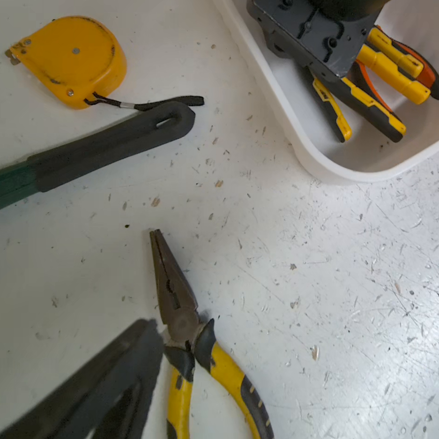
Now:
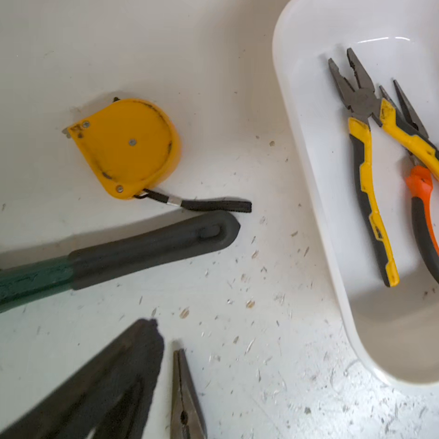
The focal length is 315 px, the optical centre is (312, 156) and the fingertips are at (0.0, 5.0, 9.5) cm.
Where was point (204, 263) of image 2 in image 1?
[166, 155]
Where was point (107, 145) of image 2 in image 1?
[51, 56]
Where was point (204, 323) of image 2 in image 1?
[177, 208]
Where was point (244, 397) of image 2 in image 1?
[229, 265]
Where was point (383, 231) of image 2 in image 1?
[328, 93]
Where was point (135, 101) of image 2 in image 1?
[72, 17]
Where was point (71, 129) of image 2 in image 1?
[13, 47]
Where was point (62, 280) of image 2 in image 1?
[24, 184]
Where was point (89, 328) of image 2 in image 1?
[61, 231]
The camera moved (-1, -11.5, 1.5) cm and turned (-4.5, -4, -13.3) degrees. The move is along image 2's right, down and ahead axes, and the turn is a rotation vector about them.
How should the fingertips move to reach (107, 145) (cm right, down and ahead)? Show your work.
Match in image 1: (51, 56)
Lens distortion: small
With the camera's turn undone = (51, 56) rotated by (4.5, 4, 13.3) degrees = (109, -21)
Disparity in y = -21 - 145 = -166 px
Pixels from centre = -21 - 156 = -177 px
Depth = (focal length × move down - pixels from centre × move ahead) / disparity = (315 × (-11.5) - (-177) × 1.5) / (-166) = (-3622.5 - (-265.5)) / (-166) = -3357 / (-166) = 20.2 cm
Right of the camera = (x - centre x) × depth / focal length = (107 - 312) × 20.2 / 315 = -13.1 cm
Down from the camera = (y - centre y) × depth / focal length = (145 - 156) × 20.2 / 315 = -0.7 cm
From the fingertips = (right, down, depth) - fingertips = (-13.1, -0.7, 20.2) - (0.0, 5.0, 9.5) = (-13.1, -5.7, 10.7) cm
Would the fingertips close on that exact spot? no
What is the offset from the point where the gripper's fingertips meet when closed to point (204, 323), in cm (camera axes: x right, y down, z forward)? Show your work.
Match in image 1: (177, 208)
Lens distortion: small
With the camera's turn undone = (177, 208) rotated by (4.5, 4, 13.3) degrees = (198, 153)
Disparity in y = 153 - 323 = -170 px
Pixels from centre = 153 - 156 = -3 px
Depth = (focal length × move down - pixels from centre × move ahead) / disparity = (315 × (-11.5) - (-3) × 1.5) / (-170) = (-3622.5 - (-4.5)) / (-170) = -3618 / (-170) = 21.3 cm
Right of the camera ≈ -7.3 cm
Down from the camera ≈ 10.7 cm
From the fingertips = (right, down, depth) - fingertips = (-7.3, 10.7, 21.3) - (0.0, 5.0, 9.5) = (-7.3, 5.7, 11.8) cm
Would the fingertips close on that exact spot? no
